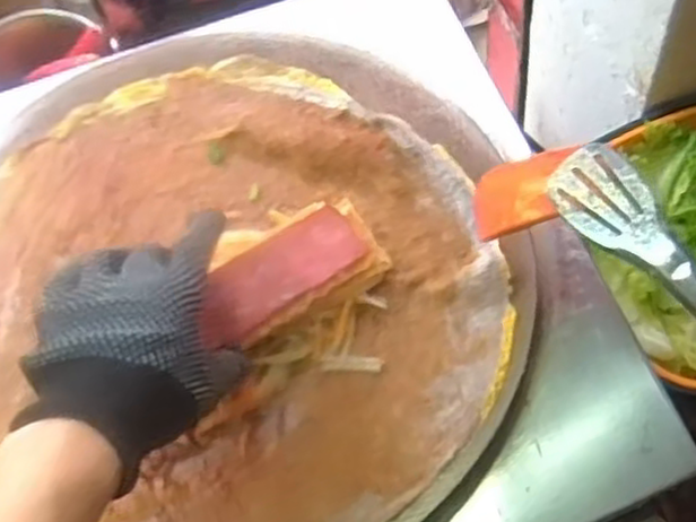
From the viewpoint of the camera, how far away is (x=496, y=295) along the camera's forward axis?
0.517m

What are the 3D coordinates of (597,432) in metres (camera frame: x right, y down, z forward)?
(0.158, 0.109, 0.506)

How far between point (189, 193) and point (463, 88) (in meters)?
0.216

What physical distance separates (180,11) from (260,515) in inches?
17.00

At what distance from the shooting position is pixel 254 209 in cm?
57.3

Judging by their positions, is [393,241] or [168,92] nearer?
[393,241]

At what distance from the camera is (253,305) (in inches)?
20.08

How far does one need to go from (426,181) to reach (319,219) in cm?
8.1

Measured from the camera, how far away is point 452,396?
497 mm

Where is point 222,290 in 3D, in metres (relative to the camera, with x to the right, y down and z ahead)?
(-0.069, 0.018, 0.511)

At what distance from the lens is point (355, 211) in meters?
0.542

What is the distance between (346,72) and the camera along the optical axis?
61.4 centimetres

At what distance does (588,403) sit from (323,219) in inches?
8.02

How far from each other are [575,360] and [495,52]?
2.223 ft

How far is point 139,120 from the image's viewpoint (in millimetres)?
617

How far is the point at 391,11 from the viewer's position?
671 mm

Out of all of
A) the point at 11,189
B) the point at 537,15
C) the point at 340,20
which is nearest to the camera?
the point at 11,189

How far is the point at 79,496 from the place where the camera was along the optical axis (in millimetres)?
370

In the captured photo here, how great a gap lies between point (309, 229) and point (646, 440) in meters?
0.250

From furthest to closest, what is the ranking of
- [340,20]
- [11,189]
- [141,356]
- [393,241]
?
[340,20] → [11,189] → [393,241] → [141,356]

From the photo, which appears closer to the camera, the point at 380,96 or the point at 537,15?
the point at 380,96

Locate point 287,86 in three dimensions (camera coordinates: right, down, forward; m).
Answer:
(-0.037, -0.121, 0.610)

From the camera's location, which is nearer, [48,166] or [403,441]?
[403,441]
